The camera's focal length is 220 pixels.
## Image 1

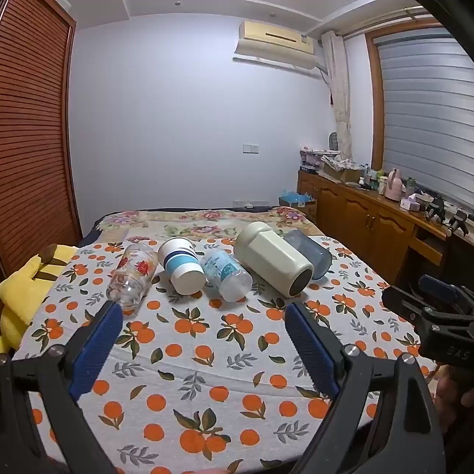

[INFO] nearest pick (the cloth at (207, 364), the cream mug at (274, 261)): cloth
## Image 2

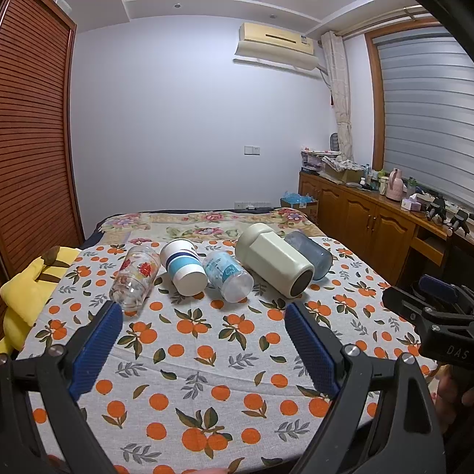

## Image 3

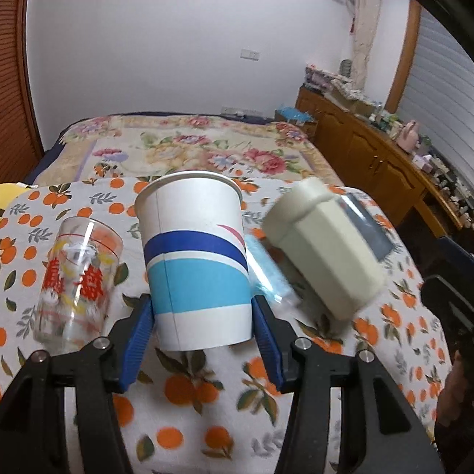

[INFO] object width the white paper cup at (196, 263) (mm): 53
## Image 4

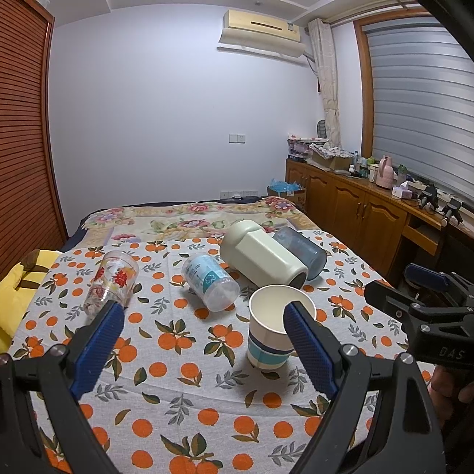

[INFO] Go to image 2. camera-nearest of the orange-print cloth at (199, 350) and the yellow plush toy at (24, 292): orange-print cloth
